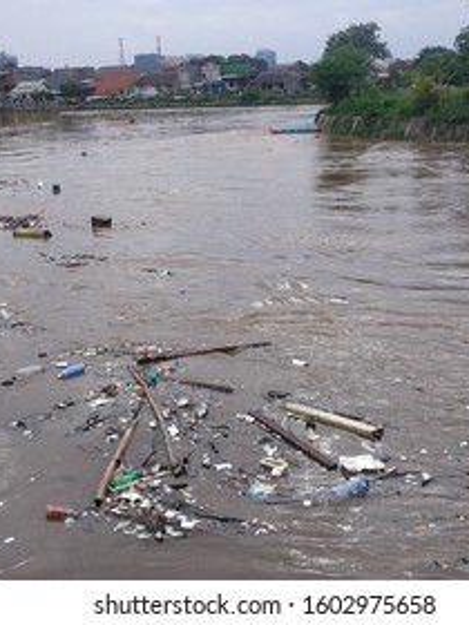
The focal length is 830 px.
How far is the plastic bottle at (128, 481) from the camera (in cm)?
523.4
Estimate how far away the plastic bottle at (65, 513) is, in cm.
489.8
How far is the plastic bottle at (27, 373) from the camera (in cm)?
743.0
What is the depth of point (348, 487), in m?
5.05
